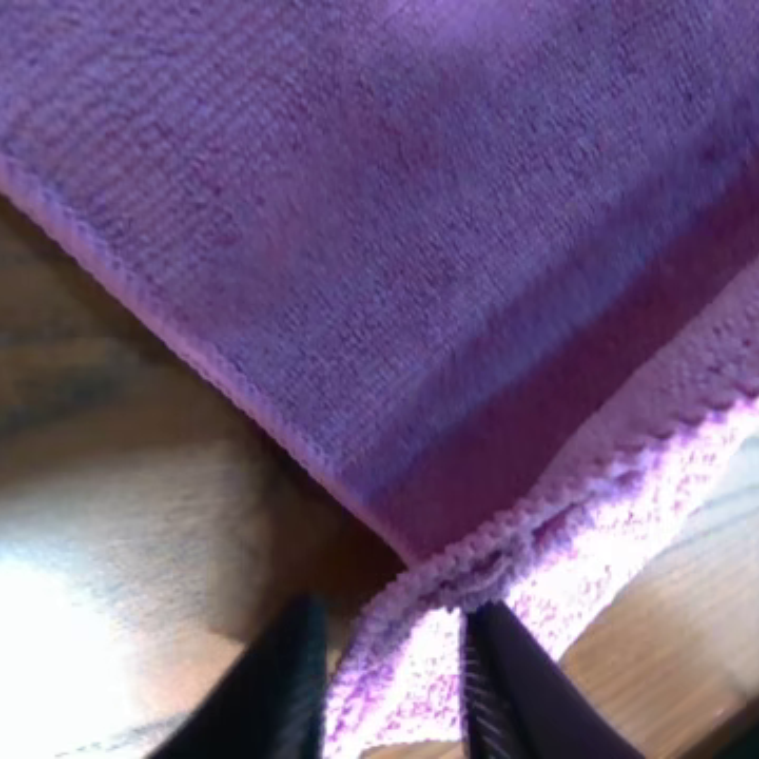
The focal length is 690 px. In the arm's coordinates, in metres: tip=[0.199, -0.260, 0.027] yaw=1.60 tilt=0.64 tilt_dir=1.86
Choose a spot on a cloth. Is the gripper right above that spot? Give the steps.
Cloth: pixel (523, 232)
Going straight down, the gripper lands at: (254, 515)
Error right in the picture: about 0.049 m
Error up in the picture: about 0.050 m
Picture right, in the arm's axes = (cos(yaw), sin(yaw)) = (cos(1.60), sin(1.60)) = (-0.029, 1.000)
Picture up, in the arm's axes = (-sin(yaw), cos(yaw)) = (-1.000, -0.029)
Move = error right * picture right + error up * picture up = 0.049 * (-0.029, 1.000) + 0.050 * (-1.000, -0.029) = (-0.051, 0.048) m
New position = tip + move = (0.199, -0.260) + (-0.051, 0.048) = (0.148, -0.212) m
Length of the move = sqrt((-0.051)^2 + 0.048^2) = 0.070 m
Lined up (within 0.02 m)? 0.070 >= 0.02, so no
